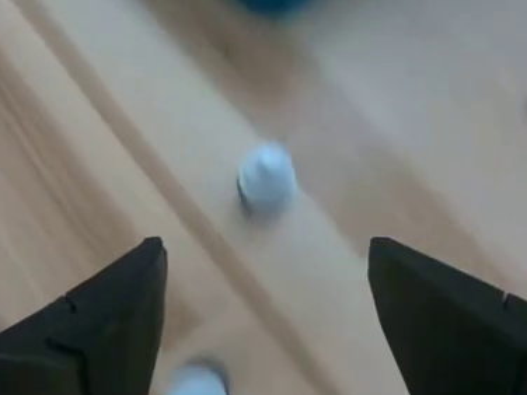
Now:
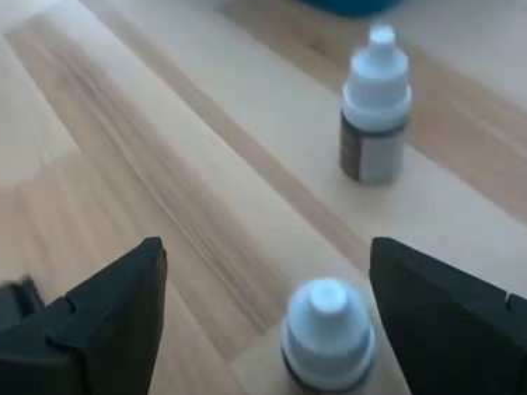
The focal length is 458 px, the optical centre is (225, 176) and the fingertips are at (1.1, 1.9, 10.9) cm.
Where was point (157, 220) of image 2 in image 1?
[83, 251]
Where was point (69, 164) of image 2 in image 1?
out of view
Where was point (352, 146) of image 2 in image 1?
[248, 180]
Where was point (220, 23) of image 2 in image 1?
out of view
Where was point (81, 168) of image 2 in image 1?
[0, 186]
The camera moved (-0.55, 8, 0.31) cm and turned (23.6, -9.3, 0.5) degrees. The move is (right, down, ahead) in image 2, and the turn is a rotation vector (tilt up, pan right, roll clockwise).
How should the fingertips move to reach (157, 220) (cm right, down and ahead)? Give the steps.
In image 1: (83, 251)
Lens distortion: small
With the camera's turn undone = (83, 251) rotated by (-23.6, 9.3, -0.5) degrees = (147, 466)
Parallax in y = 466 − 220 = 246 px
Pixels from centre = 466 − 176 = 290 px
Depth = (focal length × move down − pixels from centre × move ahead) / parallax = (458 × 8 − 290 × 0.31) / 246 = (3664 − 89.9) / 246 = 3574.1 / 246 = 14.5 cm
Right of the camera = (x − centre x) × depth / focal length = (157 − 225) × 14.5 / 458 = -2.2 cm
Down from the camera = (y − centre y) × depth / focal length = (220 − 176) × 14.5 / 458 = 1.4 cm
From the fingertips = (right, down, depth) − fingertips = (-2.2, 1.4, 14.5) − (1.1, 1.9, 10.9) = (-3.3, -0.5, 3.6) cm
Between the fingers? no
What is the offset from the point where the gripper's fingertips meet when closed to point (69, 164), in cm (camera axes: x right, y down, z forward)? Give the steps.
In image 1: out of view, so can't triangulate
Estimated depth ≈ 17.2 cm
Right of the camera = (x − centre x) × depth / focal length = (69 − 225) × 17.2 / 458 = -5.9 cm
Down from the camera = (y − centre y) × depth / focal length = (164 − 176) × 17.2 / 458 = -0.5 cm
From the fingertips = (right, down, depth) − fingertips = (-5.9, -0.5, 17.2) − (1.1, 1.9, 10.9) = (-7.0, -2.4, 6.3) cm
Between the fingers? no
